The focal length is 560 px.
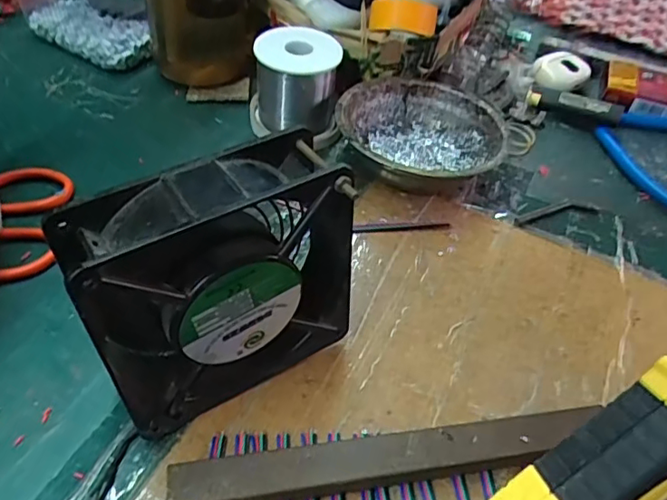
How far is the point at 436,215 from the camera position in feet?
1.325

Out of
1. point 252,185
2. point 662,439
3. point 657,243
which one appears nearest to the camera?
point 662,439

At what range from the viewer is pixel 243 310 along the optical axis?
24.8 centimetres

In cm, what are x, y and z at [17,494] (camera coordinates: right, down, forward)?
(-14.3, 11.0, 25.2)

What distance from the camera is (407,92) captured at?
0.459 meters

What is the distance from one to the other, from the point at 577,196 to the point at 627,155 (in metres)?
0.086

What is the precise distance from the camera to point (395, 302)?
343 mm

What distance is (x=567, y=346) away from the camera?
0.334 metres

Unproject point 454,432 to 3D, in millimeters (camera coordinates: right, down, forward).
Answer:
(59, 88, 270)

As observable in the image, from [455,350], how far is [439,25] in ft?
1.104

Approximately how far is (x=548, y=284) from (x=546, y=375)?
0.070m

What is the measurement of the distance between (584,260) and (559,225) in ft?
0.119

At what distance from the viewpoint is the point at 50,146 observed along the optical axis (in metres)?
0.421

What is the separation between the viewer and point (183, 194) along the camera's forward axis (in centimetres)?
21.8

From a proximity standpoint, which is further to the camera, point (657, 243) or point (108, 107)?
point (108, 107)

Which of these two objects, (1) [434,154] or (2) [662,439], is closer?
(2) [662,439]

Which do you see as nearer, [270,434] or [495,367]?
[270,434]

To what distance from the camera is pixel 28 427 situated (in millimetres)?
273

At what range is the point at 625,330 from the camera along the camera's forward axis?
0.346 m

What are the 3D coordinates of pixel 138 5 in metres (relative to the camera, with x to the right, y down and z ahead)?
(-0.170, -0.213, 0.487)

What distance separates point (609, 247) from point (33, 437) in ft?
1.238

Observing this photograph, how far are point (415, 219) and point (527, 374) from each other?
13.1 cm

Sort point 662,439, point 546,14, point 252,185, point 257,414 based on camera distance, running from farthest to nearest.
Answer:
point 546,14
point 257,414
point 252,185
point 662,439
